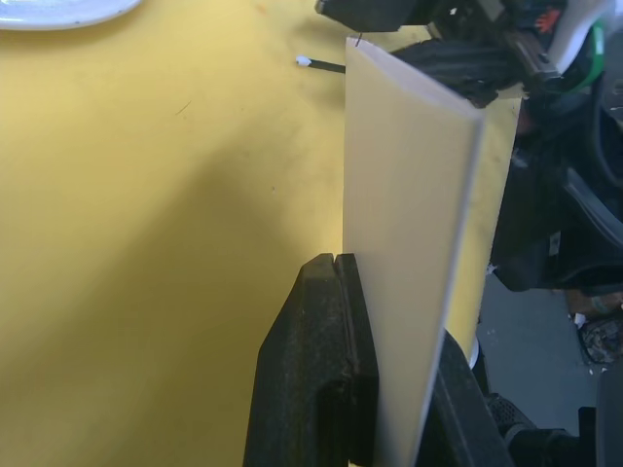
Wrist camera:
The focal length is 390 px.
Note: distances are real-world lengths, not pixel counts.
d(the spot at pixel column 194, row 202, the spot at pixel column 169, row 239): 0.6 inches.
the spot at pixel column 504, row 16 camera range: 6.4 inches.
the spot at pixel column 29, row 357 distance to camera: 3.1 inches.
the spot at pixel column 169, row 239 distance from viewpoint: 4.2 inches.
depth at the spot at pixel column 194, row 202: 4.6 inches.
